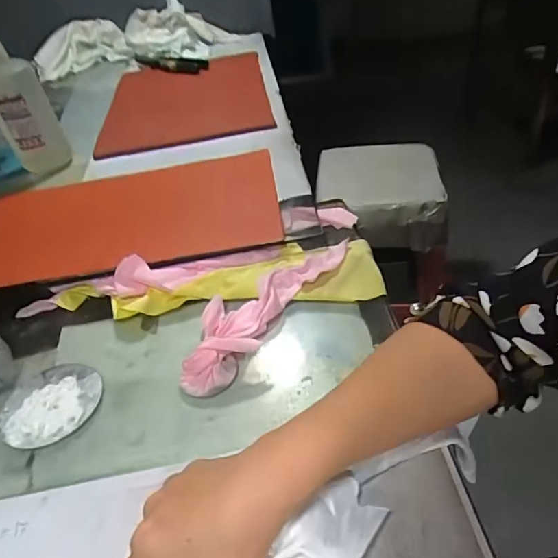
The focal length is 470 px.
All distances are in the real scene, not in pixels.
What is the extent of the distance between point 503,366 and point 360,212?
77.3cm

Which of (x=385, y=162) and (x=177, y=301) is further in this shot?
(x=385, y=162)

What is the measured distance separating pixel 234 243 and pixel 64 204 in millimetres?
253

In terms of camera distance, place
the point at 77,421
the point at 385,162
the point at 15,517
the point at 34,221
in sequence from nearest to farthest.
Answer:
1. the point at 15,517
2. the point at 77,421
3. the point at 34,221
4. the point at 385,162

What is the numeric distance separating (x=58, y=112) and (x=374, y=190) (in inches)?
29.47

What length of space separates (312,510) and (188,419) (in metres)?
0.154

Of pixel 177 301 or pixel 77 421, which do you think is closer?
pixel 77 421

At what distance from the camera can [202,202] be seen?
74.1 centimetres

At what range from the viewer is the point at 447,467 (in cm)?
31.9

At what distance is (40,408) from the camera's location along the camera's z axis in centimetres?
42.6

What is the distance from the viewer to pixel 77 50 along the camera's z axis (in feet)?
3.949

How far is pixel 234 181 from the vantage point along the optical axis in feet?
2.307

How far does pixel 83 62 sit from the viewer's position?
120.5cm

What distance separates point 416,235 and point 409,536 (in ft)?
2.750

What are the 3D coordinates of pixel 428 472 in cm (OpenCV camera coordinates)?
(10.5, 13.6, 31.6)

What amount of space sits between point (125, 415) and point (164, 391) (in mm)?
37

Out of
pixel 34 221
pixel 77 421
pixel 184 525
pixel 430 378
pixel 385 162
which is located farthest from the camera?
pixel 385 162

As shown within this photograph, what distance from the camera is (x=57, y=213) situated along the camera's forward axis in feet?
2.393

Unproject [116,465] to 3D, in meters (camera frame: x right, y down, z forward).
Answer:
(-0.124, 0.145, 0.373)

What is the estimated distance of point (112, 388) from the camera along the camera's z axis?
437mm

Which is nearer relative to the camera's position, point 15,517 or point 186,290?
point 15,517

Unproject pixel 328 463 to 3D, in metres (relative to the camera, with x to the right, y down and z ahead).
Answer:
(0.029, 0.104, 0.260)

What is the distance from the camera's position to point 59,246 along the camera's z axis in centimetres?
76.0
